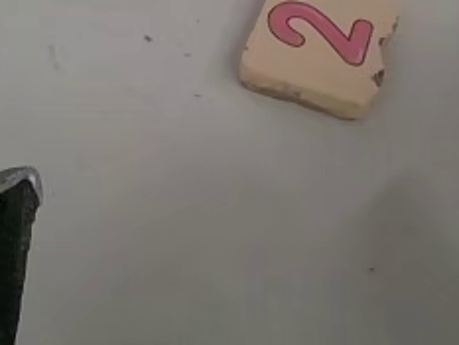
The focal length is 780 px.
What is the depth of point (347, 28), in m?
0.159
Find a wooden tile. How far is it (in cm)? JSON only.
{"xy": [322, 30], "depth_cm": 15.7}
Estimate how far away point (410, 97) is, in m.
0.154
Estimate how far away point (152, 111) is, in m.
0.142
